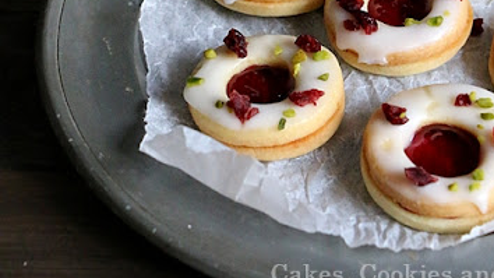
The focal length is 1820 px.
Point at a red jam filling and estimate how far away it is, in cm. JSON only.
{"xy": [444, 150], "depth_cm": 56.3}
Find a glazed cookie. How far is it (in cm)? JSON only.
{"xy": [445, 158], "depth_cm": 56.1}
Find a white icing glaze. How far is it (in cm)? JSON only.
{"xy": [457, 116], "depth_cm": 56.7}
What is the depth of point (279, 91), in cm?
58.5
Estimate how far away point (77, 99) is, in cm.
58.3
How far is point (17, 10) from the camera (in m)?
0.64
